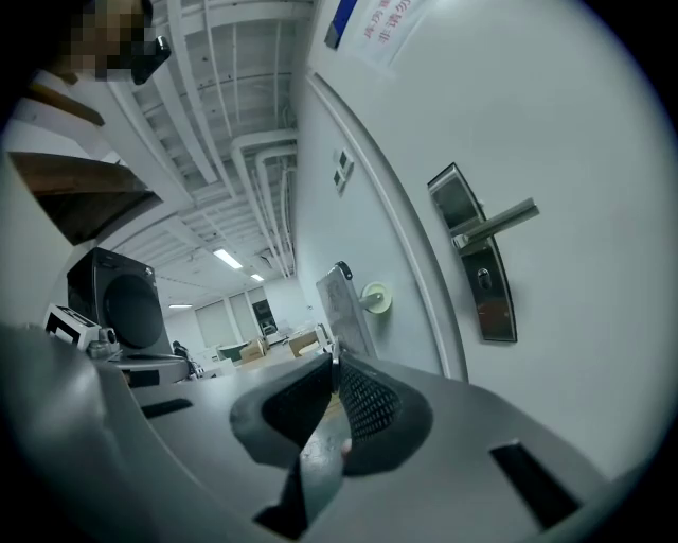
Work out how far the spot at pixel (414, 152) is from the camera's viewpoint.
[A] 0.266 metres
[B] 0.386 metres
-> A
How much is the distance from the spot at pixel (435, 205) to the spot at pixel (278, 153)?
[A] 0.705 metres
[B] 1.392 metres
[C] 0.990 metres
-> B
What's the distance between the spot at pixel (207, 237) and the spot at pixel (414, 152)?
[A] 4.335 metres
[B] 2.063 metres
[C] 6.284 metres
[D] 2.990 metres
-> D
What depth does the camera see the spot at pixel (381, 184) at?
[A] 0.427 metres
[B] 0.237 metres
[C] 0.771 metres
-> A
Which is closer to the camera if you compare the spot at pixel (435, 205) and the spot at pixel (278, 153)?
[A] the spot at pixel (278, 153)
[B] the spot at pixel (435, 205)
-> B
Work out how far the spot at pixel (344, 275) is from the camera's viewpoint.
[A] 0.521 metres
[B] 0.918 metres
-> A
